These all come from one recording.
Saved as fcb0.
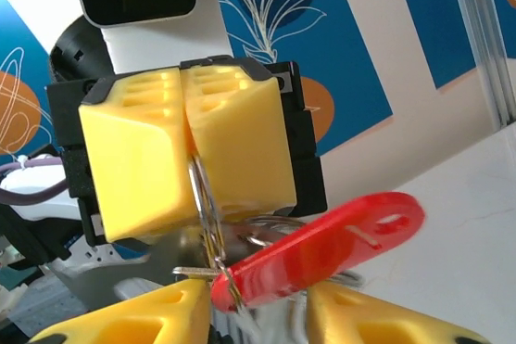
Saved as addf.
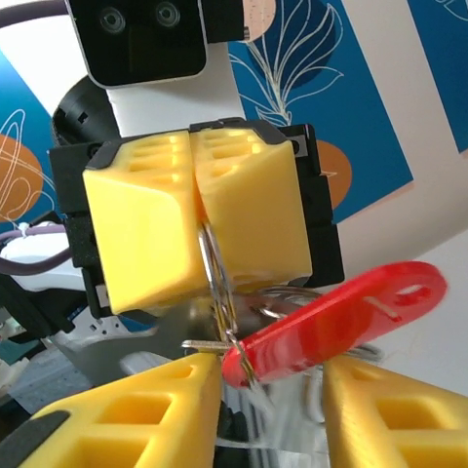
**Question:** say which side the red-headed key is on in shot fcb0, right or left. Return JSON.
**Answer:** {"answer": "right"}

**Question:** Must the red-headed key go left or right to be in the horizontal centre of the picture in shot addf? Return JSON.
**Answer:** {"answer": "left"}

